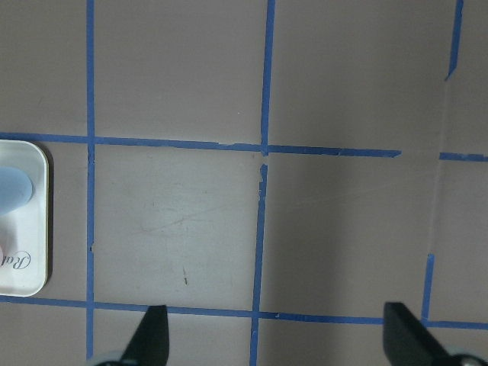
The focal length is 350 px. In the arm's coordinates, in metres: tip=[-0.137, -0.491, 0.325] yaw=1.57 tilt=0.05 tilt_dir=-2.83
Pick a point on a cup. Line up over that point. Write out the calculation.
Cup: at (16, 184)
Where the gripper would land: (260, 210)
Gap right in the picture ≈ -0.321 m
Gap up in the picture ≈ 0.044 m
Picture right, in the arm's axes = (cos(yaw), sin(yaw)) = (cos(1.57), sin(1.57)) = (0.001, 1.000)
Picture up, in the arm's axes = (-sin(yaw), cos(yaw)) = (-1.000, 0.001)
Move = gap right × picture right + gap up × picture up = -0.321 × (0.001, 1.000) + 0.044 × (-1.000, 0.001) = (-0.044, -0.321) m
Target = tip + move = (-0.137, -0.491) + (-0.044, -0.321) = (-0.181, -0.812) m
Length of the move = √((-0.044)² + (-0.321)²) = 0.324 m
Lined up to begin with (within 0.02 m)? 0.324 ≥ 0.02, so no
